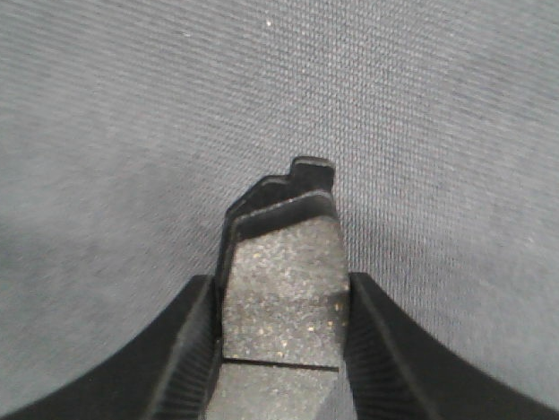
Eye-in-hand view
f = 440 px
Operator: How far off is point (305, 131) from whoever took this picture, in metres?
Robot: 0.159 metres
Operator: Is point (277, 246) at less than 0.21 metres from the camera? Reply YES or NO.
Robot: YES
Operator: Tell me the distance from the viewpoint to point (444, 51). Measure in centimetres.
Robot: 15.8 centimetres
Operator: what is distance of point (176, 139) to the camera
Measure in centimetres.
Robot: 15.6 centimetres
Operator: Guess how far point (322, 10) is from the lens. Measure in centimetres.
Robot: 15.1 centimetres
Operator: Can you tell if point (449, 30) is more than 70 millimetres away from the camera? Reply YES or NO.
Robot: YES
